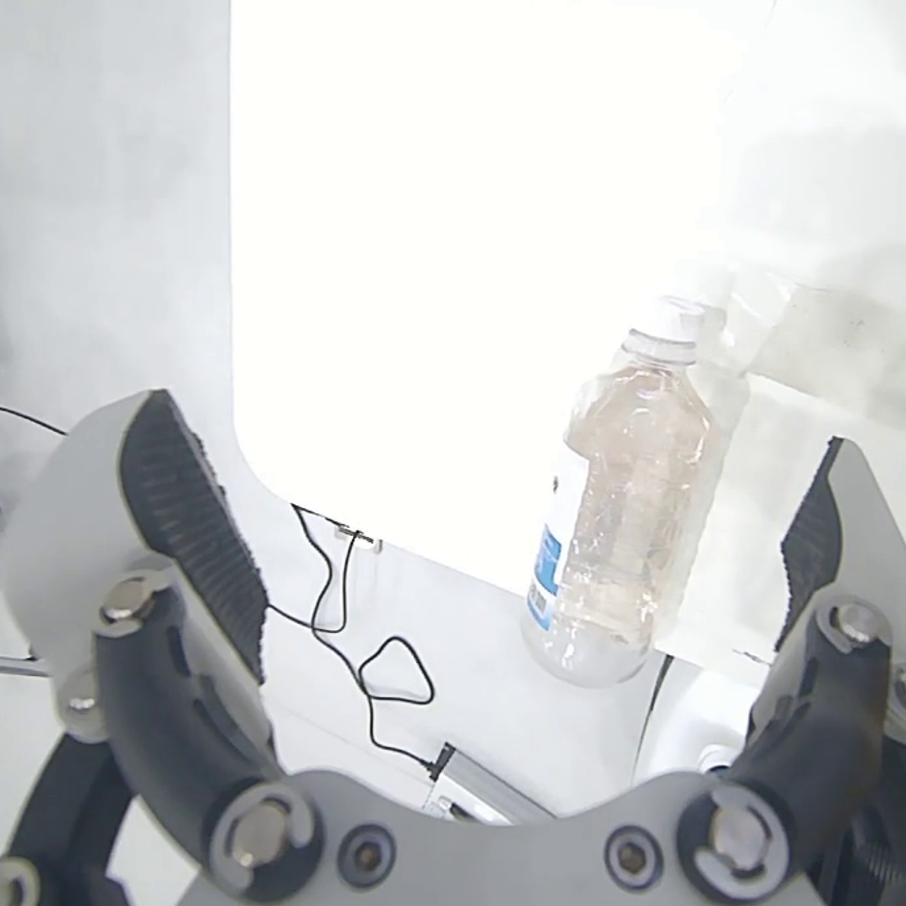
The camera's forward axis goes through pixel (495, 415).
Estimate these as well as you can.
Using a camera-centered coordinate system with x right, y down, z forward, where is the bottle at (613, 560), in mm?

48, 65, 281

